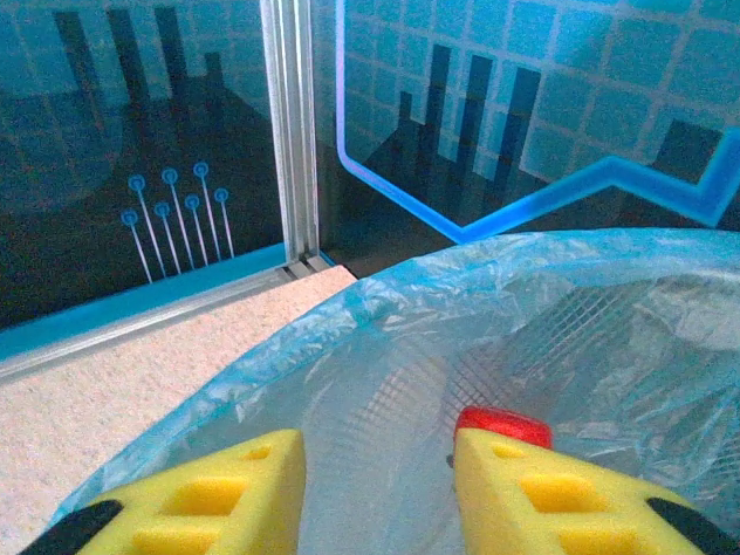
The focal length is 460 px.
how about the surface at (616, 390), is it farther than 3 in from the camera yes
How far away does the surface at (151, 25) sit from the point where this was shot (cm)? Depth: 45.0 cm.
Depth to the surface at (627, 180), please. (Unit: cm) Looks like 27.3 cm.
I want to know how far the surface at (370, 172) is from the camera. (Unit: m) It's about 0.500 m away.
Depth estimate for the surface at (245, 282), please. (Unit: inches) It's 24.6 in away.
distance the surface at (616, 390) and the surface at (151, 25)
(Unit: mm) Straight line: 511 mm.
